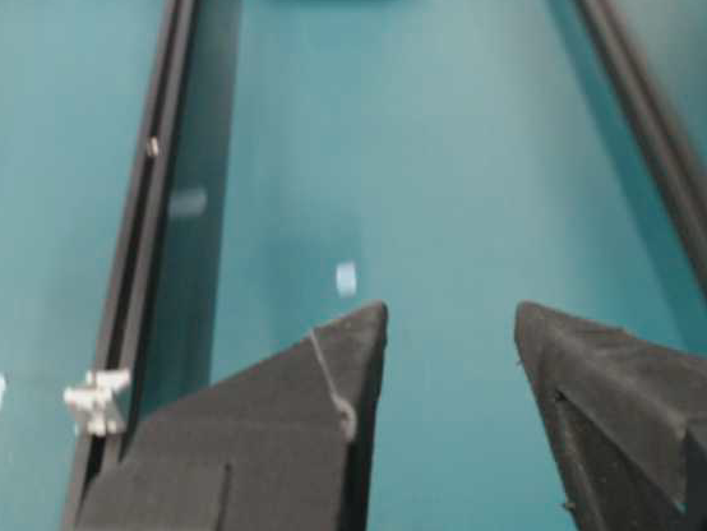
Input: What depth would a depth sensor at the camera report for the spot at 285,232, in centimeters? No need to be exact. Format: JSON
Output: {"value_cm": 48}
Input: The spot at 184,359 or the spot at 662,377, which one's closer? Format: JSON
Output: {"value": "spot at 662,377"}
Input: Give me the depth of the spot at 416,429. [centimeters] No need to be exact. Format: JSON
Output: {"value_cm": 39}
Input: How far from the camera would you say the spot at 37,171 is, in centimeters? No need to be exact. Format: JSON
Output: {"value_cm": 52}
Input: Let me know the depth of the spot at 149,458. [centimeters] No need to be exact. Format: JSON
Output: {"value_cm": 8}
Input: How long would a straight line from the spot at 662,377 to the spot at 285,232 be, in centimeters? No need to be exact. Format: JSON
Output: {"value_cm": 39}
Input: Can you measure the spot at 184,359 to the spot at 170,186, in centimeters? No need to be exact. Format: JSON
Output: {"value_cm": 11}
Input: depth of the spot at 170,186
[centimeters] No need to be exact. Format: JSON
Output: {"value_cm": 48}
